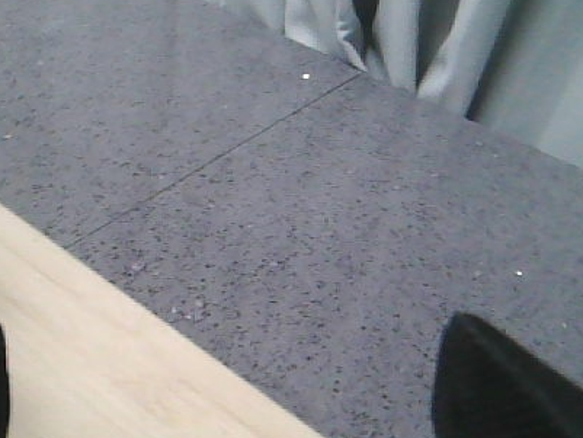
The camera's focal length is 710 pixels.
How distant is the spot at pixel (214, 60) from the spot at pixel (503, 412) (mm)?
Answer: 465 mm
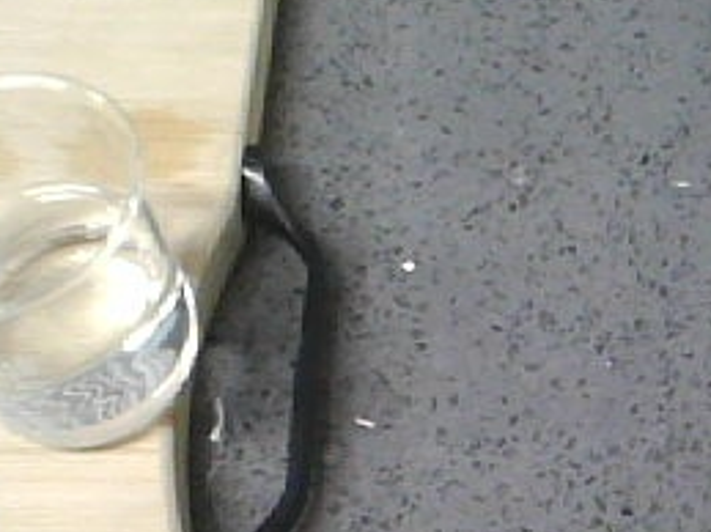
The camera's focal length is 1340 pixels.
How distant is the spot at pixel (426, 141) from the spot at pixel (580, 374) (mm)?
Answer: 72 mm
